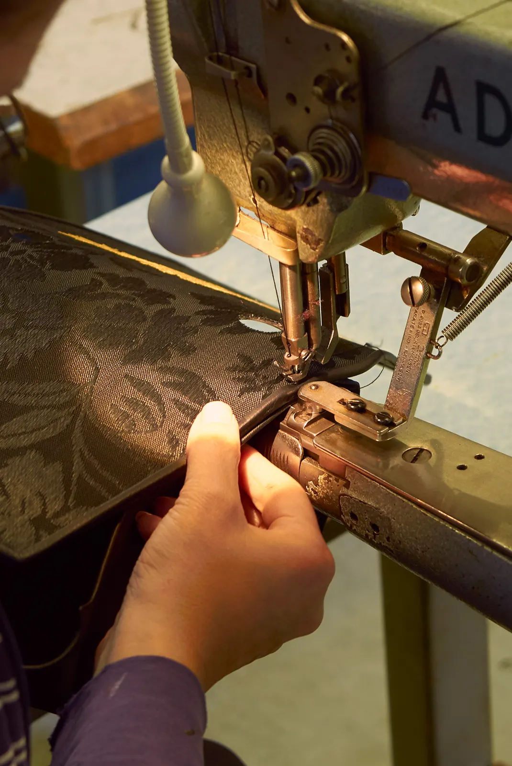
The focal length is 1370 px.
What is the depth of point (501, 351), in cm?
77.1
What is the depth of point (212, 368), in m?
0.65
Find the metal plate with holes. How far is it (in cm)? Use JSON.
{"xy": [345, 415], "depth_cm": 61.5}
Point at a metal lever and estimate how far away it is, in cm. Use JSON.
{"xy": [416, 348], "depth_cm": 60.6}
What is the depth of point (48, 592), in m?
0.60
